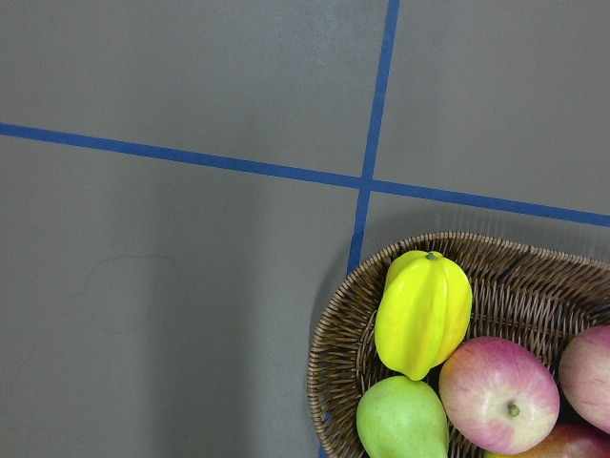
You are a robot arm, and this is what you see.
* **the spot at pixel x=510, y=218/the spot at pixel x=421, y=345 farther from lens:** the spot at pixel x=510, y=218
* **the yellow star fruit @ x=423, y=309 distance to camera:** 12.5 inches
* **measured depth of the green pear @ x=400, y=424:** 12.9 inches
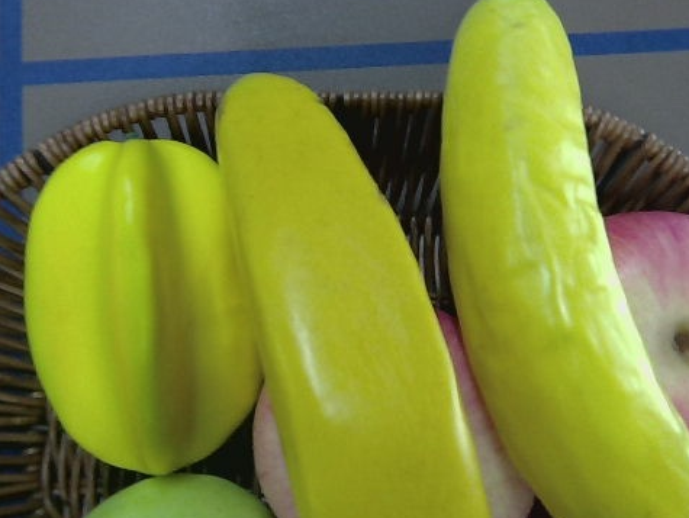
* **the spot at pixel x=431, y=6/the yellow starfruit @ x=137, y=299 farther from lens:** the spot at pixel x=431, y=6
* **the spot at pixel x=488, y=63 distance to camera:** 7.4 inches
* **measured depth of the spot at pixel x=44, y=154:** 8.7 inches
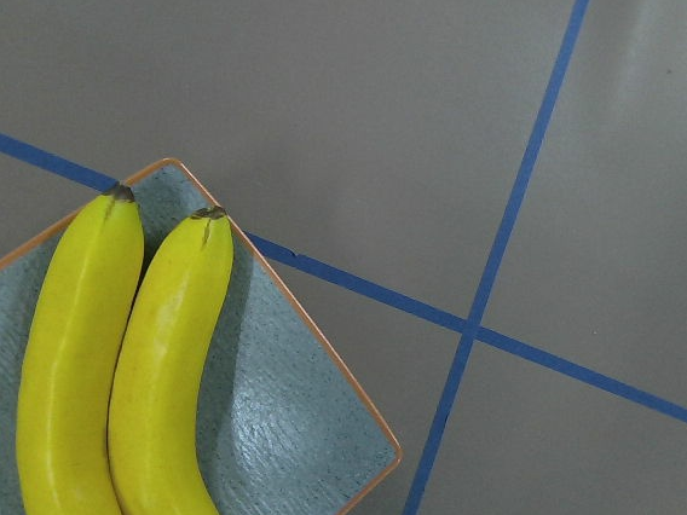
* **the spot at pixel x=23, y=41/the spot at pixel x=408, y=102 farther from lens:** the spot at pixel x=408, y=102
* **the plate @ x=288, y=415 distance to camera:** 12.1 inches
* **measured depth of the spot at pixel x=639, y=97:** 17.1 inches
